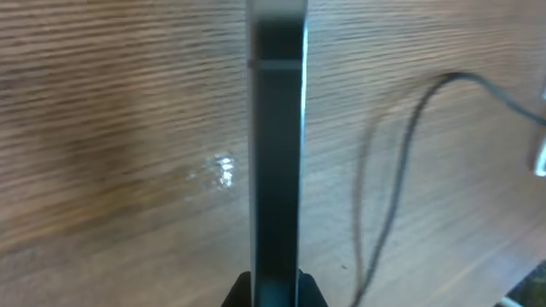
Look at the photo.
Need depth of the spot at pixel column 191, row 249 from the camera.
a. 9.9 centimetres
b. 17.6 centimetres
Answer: b. 17.6 centimetres
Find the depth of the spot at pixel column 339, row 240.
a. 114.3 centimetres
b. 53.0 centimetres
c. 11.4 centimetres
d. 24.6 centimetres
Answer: d. 24.6 centimetres
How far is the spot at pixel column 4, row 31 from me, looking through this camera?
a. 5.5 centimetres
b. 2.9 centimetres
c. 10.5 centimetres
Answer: c. 10.5 centimetres
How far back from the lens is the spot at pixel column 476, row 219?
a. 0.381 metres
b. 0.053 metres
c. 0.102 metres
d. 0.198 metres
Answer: a. 0.381 metres
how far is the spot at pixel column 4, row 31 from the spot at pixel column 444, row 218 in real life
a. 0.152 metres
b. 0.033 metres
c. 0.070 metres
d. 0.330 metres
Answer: d. 0.330 metres
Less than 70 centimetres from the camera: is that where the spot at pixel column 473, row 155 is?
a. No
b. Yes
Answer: b. Yes
